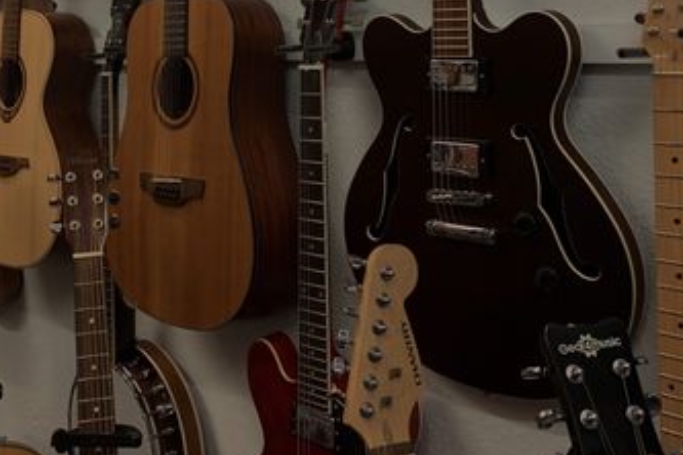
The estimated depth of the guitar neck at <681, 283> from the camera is 1.78 meters.
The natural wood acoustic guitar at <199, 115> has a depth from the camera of 2.36 meters.
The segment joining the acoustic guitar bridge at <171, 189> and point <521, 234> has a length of 0.63 meters.
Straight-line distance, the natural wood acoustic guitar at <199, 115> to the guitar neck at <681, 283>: 0.83 meters.
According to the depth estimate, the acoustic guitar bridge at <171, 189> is 2.38 meters from the camera.
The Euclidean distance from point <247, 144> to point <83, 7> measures 0.75 meters.
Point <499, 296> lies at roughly 1.98 meters from the camera.
